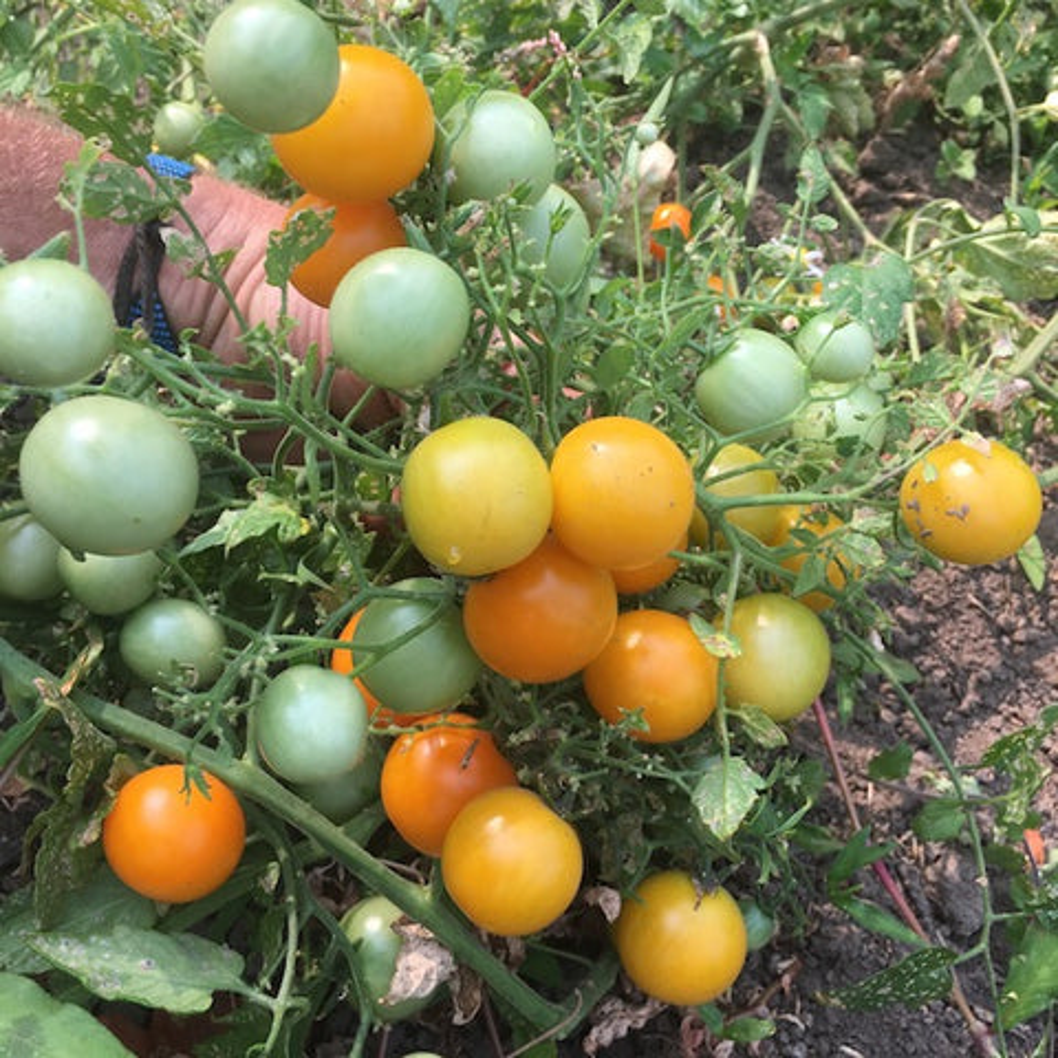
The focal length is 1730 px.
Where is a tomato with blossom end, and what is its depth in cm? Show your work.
Location: (477, 497)
Edges: (461, 574), (490, 417)
Size in pixels = √((490 - 461)² + (574 - 417)²) = 160 px
Physical size ≈ 2.7 cm
Distance from the camera = focal length × physical size / size in pixels = 1730 × 2.7 / 160 = 29.2 cm
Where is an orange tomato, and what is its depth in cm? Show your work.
Location: (364, 131)
Edges: (314, 192), (413, 71)
Size in pixels = √((413 - 314)² + (192 - 71)²) = 156 px
Physical size ≈ 2.7 cm
Distance from the camera = focal length × physical size / size in pixels = 1730 × 2.7 / 156 = 29.9 cm
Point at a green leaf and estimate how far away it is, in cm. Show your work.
Location: (146, 966)
Edges: (31, 946), (245, 986)
Size in pixels = √((245 - 31)² + (986 - 946)²) = 218 px
Physical size ≈ 4.5 cm
Distance from the camera = focal length × physical size / size in pixels = 1730 × 4.5 / 218 = 35.7 cm
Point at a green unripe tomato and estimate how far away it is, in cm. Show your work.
Location: (380, 955)
Edges: (364, 900), (397, 1019)
Size in pixels = √((397 - 364)² + (1019 - 900)²) = 123 px
Physical size ≈ 2.7 cm
Distance from the camera = focal length × physical size / size in pixels = 1730 × 2.7 / 123 = 38.0 cm
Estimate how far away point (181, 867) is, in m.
0.35
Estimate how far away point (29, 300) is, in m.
0.28
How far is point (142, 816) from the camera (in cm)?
35.1
